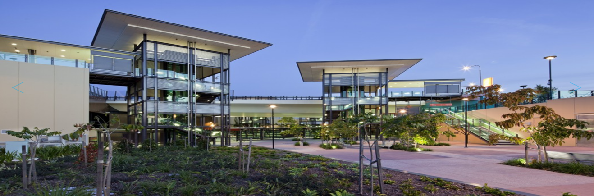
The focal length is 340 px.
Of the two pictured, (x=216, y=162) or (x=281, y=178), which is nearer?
(x=281, y=178)

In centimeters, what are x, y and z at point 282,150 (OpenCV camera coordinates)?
(-96, 355, 2306)

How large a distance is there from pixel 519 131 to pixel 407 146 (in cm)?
1228

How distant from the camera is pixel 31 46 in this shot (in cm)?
2405

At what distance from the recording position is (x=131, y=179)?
9.09 metres

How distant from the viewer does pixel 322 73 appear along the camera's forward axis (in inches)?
1551

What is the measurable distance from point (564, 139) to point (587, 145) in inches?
82.8

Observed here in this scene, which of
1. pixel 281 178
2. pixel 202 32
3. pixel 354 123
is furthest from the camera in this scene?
pixel 202 32

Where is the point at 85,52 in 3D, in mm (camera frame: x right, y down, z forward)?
(-16271, -3500, 26359)

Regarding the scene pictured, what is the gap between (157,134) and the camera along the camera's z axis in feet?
84.2

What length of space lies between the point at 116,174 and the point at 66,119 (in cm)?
1400

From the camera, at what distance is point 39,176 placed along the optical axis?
9758mm

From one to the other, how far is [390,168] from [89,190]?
987 centimetres

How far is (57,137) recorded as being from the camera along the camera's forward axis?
1894 centimetres

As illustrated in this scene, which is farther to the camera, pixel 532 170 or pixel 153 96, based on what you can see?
pixel 153 96

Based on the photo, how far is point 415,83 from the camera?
47.5 meters

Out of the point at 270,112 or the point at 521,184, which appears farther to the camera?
the point at 270,112

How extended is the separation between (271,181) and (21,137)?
737cm

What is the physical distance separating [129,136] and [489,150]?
25.4m

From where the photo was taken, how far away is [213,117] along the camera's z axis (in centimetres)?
3422

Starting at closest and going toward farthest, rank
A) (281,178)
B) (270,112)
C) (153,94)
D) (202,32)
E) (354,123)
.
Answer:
(281,178) < (354,123) < (202,32) < (153,94) < (270,112)

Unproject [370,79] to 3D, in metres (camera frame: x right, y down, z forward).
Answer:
(8.33, -2.15, 39.00)

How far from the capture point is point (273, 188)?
7875mm
